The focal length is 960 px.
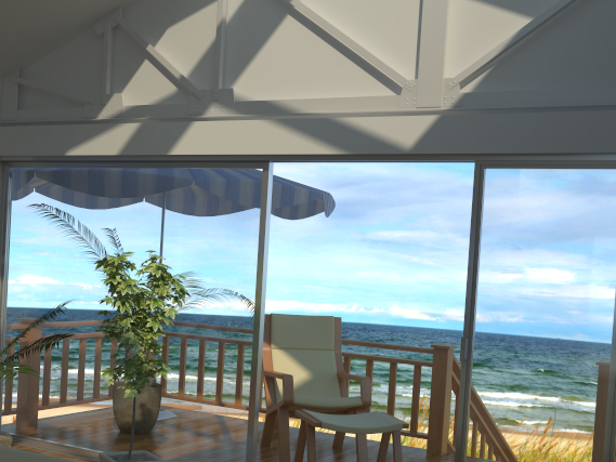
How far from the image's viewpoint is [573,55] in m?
4.87

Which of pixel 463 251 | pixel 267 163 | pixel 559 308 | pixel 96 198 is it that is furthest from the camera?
pixel 463 251

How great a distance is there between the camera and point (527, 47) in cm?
498

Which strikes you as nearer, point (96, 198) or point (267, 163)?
point (267, 163)

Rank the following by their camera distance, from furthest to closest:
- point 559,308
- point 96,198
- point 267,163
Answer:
point 96,198, point 267,163, point 559,308

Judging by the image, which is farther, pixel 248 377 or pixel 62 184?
pixel 62 184

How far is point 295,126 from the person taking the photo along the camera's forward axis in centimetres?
550

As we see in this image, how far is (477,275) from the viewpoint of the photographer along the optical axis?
501 centimetres

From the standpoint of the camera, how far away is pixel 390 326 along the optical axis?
39.0 feet

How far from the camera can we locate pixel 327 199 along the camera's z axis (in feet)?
25.3

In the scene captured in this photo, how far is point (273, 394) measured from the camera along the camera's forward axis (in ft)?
22.8

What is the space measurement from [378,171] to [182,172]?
244 inches

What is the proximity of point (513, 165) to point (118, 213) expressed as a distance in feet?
8.64

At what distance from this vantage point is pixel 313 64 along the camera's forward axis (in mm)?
5576

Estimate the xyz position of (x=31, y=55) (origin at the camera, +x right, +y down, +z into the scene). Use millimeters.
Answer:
(-1875, -1189, 6531)

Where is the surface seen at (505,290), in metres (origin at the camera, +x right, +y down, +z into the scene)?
(1.00, 0.31, 4.94)

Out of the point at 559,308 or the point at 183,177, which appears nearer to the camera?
the point at 559,308

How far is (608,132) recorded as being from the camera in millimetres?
4668

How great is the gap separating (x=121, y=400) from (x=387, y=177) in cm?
643

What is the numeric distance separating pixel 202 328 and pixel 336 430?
3.38 ft

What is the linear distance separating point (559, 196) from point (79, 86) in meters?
3.29

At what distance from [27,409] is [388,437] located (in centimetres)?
251

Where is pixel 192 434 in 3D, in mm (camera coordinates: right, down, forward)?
(-721, 1266, 5884)
